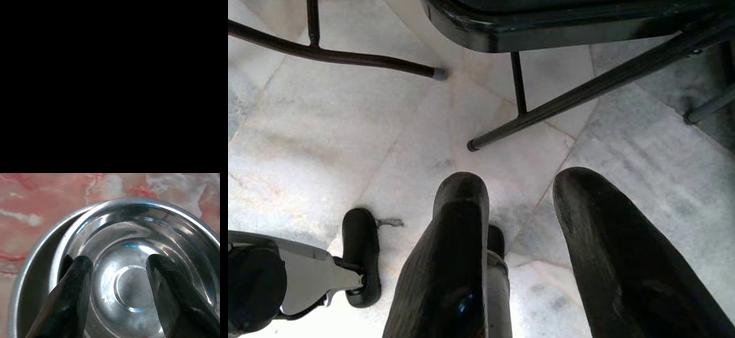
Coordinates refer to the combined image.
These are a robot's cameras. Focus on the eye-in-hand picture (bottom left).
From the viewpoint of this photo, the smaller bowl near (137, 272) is 0.151 m away.
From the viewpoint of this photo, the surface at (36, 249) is 0.114 m away.
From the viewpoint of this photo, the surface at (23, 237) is 0.151 m away.
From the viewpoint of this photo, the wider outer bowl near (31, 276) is 0.107 m away.
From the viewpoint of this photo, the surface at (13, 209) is 0.163 m away.
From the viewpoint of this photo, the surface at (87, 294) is 0.080 m away.
